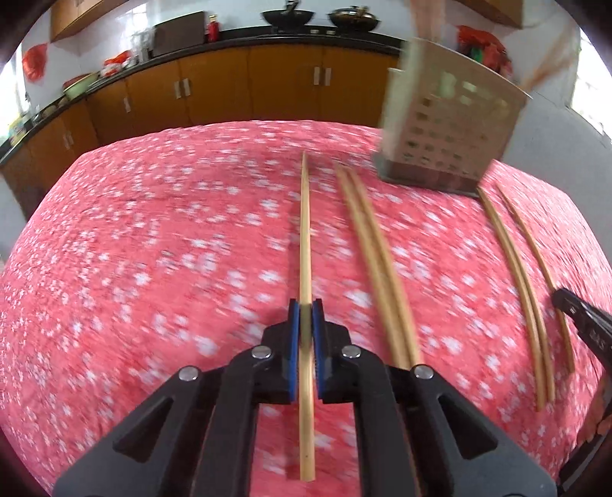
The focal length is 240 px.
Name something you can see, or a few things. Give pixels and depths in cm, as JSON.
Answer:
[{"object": "perforated beige utensil holder", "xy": [450, 122], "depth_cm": 14.9}, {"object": "wooden chopstick", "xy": [305, 233], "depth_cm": 15.3}]

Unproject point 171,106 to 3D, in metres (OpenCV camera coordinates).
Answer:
(-0.737, -0.790, 0.964)

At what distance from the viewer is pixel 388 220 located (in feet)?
0.569

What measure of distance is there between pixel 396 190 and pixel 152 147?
0.304m

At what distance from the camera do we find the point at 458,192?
0.205 m

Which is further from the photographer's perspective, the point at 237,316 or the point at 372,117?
the point at 372,117

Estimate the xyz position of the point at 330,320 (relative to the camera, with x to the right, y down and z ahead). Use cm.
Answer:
(1.4, 3.8, 12.3)

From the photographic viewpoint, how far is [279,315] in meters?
0.123

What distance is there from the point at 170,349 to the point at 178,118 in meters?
1.378

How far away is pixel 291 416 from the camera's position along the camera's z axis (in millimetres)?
90

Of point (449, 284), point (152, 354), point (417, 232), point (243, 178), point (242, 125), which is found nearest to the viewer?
point (152, 354)

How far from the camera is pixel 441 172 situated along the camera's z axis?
19.1 centimetres

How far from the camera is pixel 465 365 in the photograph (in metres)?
0.103

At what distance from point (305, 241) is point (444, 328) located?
10.4cm

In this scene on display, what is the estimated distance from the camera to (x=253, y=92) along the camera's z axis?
3.258ft

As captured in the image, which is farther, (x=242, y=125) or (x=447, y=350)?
(x=242, y=125)

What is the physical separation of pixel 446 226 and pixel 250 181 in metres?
0.175

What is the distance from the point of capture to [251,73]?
0.906m
